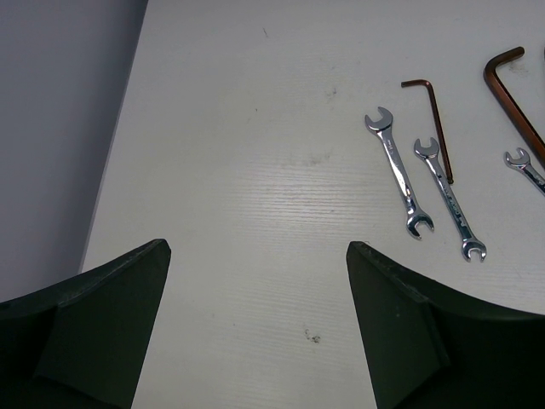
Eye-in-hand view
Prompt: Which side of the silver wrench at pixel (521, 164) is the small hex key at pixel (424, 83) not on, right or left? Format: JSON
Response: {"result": "right"}

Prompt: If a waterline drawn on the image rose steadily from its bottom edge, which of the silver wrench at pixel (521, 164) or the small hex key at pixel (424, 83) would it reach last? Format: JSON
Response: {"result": "the small hex key"}

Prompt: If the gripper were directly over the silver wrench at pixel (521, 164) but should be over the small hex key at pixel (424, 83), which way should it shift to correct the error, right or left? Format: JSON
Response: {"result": "left"}

